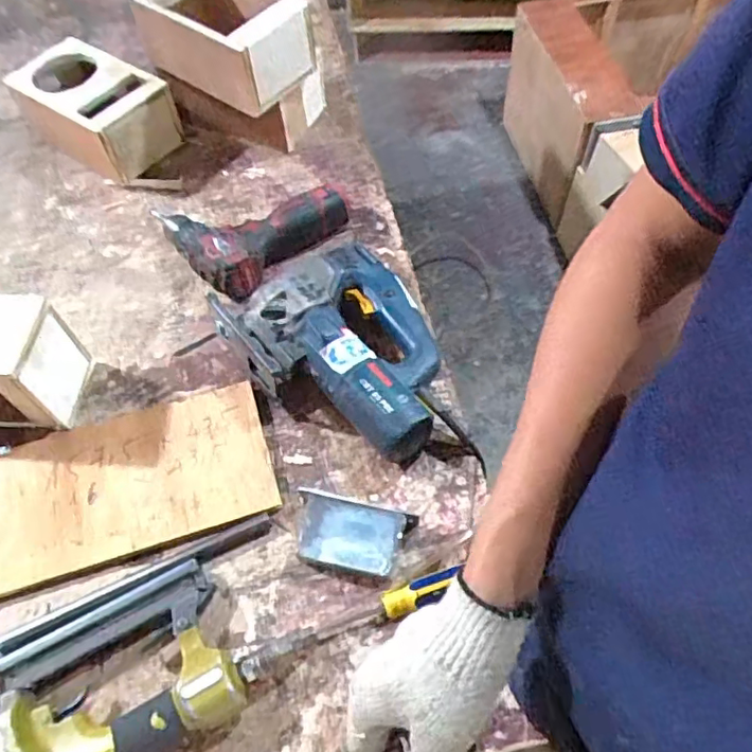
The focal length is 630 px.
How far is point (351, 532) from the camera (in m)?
0.564
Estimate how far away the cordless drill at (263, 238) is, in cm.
76.4
